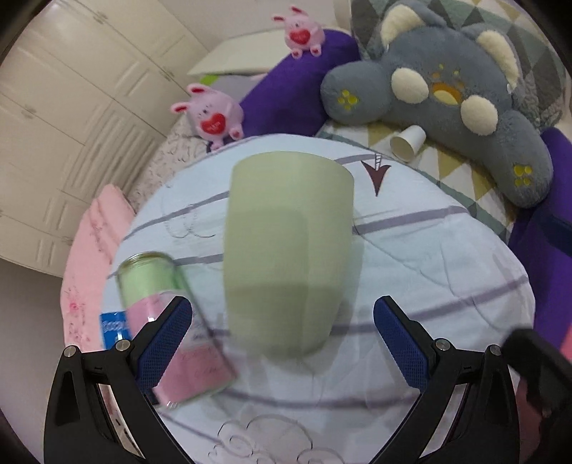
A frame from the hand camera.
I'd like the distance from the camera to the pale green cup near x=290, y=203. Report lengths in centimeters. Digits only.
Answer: 10.1
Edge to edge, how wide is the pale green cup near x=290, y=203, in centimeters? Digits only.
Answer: 6.7
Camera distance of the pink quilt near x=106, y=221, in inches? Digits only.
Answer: 32.7
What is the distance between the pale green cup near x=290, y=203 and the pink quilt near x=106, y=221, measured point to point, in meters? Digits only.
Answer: 1.131
